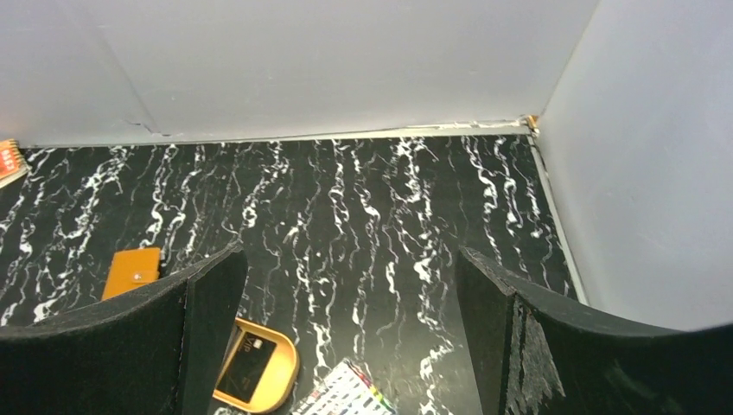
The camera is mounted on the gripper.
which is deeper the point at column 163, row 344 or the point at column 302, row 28 point at column 302, row 28
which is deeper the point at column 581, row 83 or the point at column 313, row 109 point at column 313, row 109
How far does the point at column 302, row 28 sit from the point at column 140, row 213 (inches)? 17.2
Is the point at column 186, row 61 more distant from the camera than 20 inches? yes
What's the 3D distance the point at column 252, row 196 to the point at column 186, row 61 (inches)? 10.1
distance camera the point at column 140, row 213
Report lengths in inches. 26.7
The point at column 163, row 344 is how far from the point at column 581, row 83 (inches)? 28.0
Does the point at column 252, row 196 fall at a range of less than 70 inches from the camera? yes
